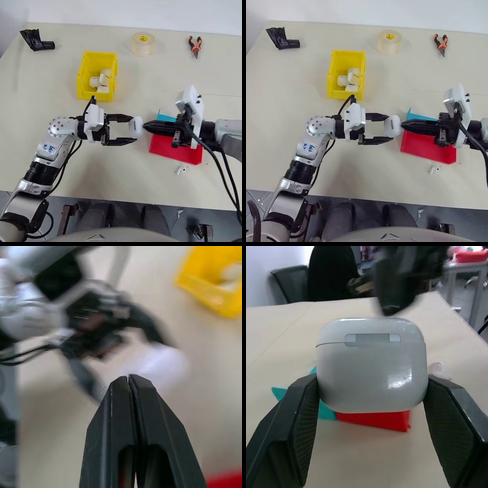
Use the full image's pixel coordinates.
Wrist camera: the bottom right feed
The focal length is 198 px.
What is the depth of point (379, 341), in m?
0.09
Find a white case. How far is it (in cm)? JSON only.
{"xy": [370, 369], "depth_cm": 8.7}
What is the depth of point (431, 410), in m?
0.09
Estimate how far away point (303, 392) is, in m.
0.08
